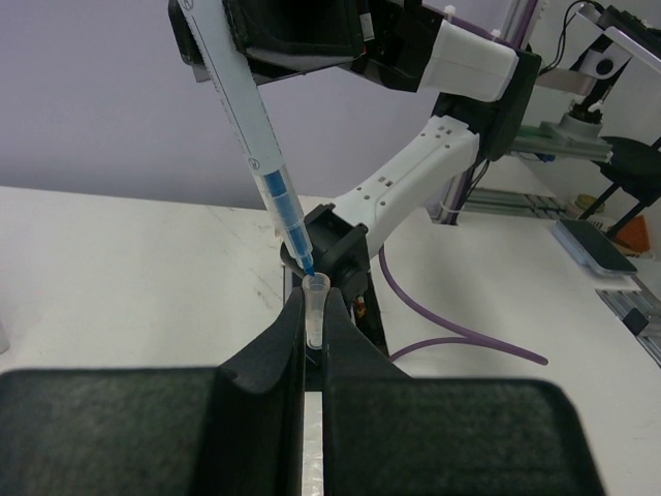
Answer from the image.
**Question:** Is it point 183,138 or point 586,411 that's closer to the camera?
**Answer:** Point 586,411.

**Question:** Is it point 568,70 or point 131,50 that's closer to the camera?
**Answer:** Point 131,50.

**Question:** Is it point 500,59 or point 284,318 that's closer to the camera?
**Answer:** Point 284,318.

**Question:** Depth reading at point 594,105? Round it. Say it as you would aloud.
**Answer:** One hundred twelve centimetres.

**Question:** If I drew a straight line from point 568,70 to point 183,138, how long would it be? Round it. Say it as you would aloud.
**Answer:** Sixty-four centimetres.

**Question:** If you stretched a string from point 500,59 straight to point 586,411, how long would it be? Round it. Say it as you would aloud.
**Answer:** Forty centimetres.

